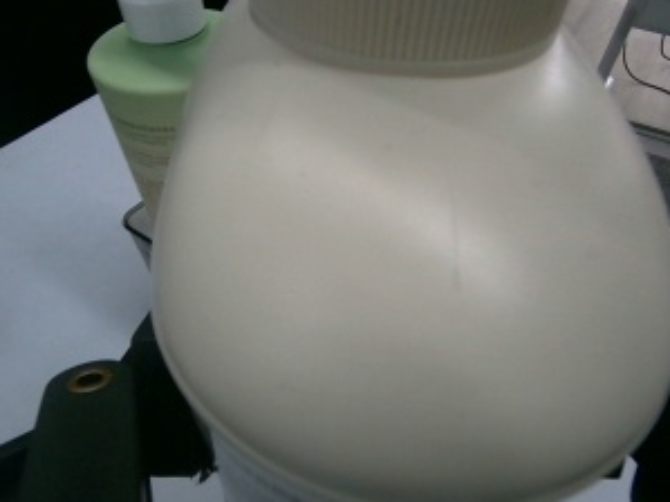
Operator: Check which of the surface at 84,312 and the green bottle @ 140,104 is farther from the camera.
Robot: The more distant is the surface at 84,312.
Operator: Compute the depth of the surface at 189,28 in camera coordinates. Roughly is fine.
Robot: The depth is 8 inches.
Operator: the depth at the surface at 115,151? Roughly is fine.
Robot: Around 18 inches.
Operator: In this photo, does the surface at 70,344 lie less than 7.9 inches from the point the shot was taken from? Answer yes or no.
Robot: No.
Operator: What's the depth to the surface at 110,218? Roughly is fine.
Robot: Somewhere near 16 inches.
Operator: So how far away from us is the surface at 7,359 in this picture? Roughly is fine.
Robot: The surface at 7,359 sits about 13 inches away.
